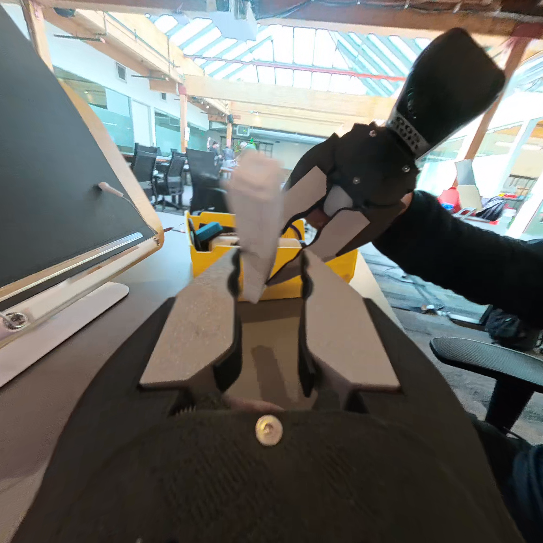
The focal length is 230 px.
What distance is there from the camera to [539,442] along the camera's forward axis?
41.45 inches

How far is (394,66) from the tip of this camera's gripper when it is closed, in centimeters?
670.8

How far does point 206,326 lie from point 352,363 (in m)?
0.049

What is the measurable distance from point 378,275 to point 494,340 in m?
1.132

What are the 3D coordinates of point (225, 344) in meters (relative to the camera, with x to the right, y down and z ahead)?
(-0.015, 0.024, 0.073)

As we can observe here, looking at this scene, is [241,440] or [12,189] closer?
[241,440]

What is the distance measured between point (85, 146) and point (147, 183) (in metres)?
2.850

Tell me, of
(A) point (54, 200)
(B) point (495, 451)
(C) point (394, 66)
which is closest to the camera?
(A) point (54, 200)

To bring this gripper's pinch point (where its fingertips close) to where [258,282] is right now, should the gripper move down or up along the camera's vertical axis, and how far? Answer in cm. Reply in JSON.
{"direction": "down", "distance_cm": 2.3}

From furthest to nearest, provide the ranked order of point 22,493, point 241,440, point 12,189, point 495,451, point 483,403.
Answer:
1. point 483,403
2. point 495,451
3. point 12,189
4. point 22,493
5. point 241,440

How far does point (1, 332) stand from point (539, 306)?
53.0cm

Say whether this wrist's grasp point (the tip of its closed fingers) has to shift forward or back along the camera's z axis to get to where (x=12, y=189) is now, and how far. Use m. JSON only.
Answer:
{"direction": "forward", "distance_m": 0.039}

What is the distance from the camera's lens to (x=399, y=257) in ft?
0.983

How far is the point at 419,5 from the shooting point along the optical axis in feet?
9.808

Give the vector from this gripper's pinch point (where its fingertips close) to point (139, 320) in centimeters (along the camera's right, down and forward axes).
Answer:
(-17.7, 8.0, 15.3)

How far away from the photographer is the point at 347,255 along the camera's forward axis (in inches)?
15.54

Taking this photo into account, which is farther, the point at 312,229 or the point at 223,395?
the point at 312,229

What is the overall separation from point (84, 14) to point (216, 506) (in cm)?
713.6

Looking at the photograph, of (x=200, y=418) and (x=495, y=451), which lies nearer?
(x=200, y=418)

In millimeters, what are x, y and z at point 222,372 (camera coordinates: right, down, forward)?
(-15, 31, 70)

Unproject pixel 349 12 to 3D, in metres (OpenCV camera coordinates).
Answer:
(1.078, -3.564, 3.129)

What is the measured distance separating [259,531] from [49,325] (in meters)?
0.350

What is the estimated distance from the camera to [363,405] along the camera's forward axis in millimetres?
59

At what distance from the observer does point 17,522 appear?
133 mm

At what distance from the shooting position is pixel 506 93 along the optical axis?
11.906 feet

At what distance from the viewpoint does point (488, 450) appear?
1.094 feet

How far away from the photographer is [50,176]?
22.8 cm
